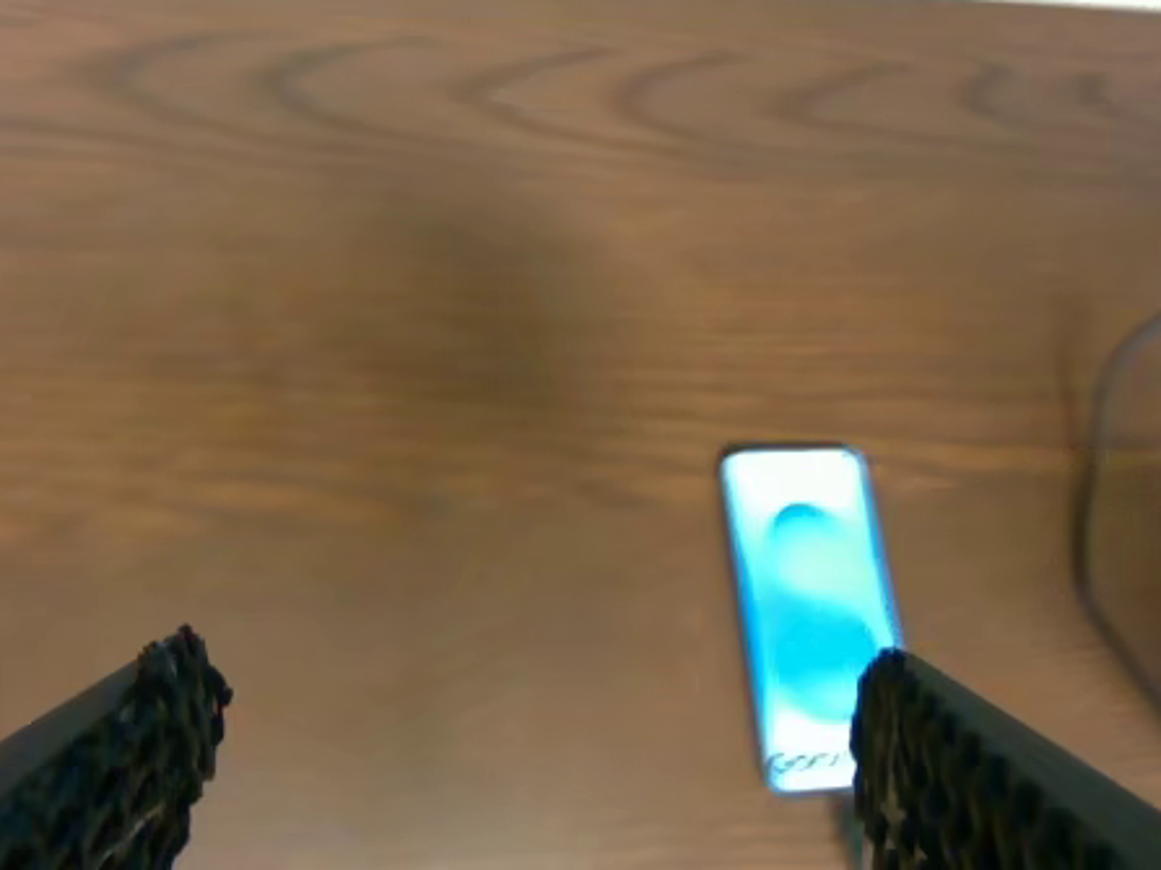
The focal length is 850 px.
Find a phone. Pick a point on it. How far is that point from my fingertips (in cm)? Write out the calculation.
Where the fingertips would meet: pixel (528, 702), depth ≈ 9.5 cm
Phone: pixel (816, 596), depth ≈ 40.0 cm
Forward = object depth - fingertip depth = 40.0 - 9.5 = 30.5 cm
Right of the fingertips ≈ 13.4 cm
Down from the fingertips ≈ 5.8 cm
Distance = sqrt(forward^2 + right^2 + down^2) = sqrt(30.5^2 + 13.4^2 + 5.8^2) = 33.8 cm
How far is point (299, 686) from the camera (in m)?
0.354
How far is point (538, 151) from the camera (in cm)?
47.8
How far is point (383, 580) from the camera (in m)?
0.377
